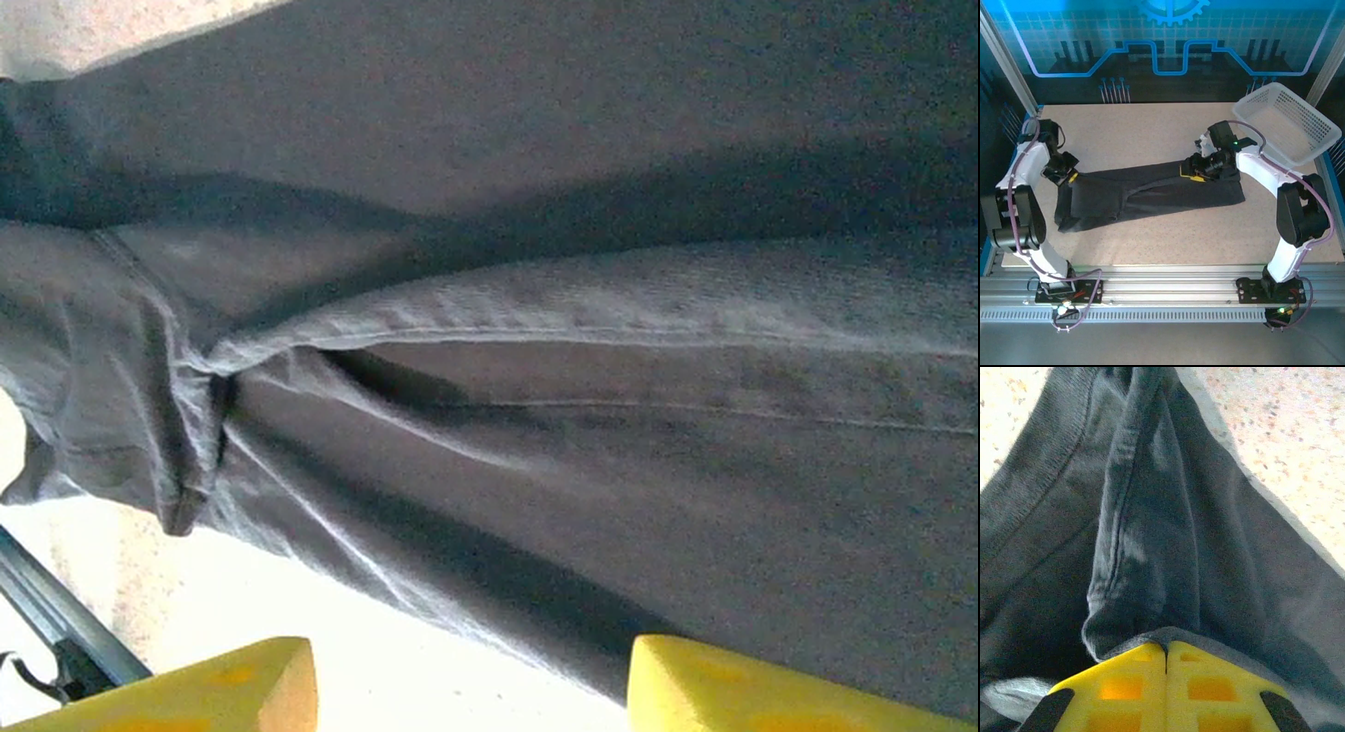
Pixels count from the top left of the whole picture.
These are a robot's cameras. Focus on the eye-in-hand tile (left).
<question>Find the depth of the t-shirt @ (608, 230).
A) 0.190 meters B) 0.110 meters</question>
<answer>A</answer>
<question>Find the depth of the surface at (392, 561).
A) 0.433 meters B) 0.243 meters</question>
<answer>B</answer>
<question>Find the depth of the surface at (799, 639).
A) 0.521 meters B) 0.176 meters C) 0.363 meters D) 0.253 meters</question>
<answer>B</answer>
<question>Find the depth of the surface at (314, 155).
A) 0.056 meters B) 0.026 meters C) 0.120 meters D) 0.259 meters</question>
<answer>D</answer>
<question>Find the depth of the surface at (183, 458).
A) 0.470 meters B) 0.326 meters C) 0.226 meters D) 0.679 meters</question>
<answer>B</answer>
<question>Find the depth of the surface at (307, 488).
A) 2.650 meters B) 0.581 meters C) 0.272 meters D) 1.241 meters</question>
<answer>C</answer>
